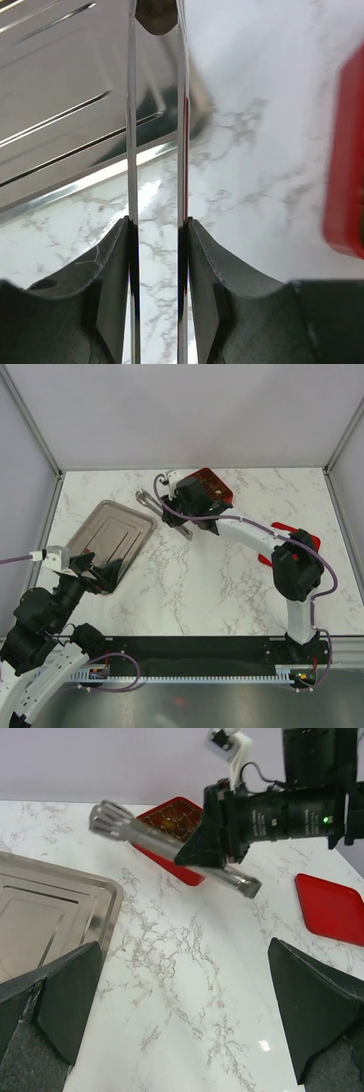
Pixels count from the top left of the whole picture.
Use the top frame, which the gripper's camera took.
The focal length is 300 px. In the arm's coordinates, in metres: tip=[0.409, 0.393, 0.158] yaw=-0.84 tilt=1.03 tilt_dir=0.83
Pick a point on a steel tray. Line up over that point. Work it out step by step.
Steel tray: at (58, 76)
Where the gripper would land: (183, 228)
Error right in the image ≈ -0.135 m
Error up in the image ≈ 0.164 m
Image right, in the arm's axes = (cos(yaw), sin(yaw)) = (cos(-0.84), sin(-0.84)) = (0.667, -0.745)
Image up, in the arm's axes = (-sin(yaw), cos(yaw)) = (0.745, 0.667)
Move = error right × image right + error up × image up = -0.135 × (0.667, -0.745) + 0.164 × (0.745, 0.667) = (0.032, 0.210) m
Goal = tip + move = (0.409, 0.393) + (0.032, 0.210) = (0.441, 0.603) m
Distance to move = √(0.032² + 0.210²) = 0.212 m
Lined up to begin with (within 0.02 m)? 0.212 ≥ 0.02, so no
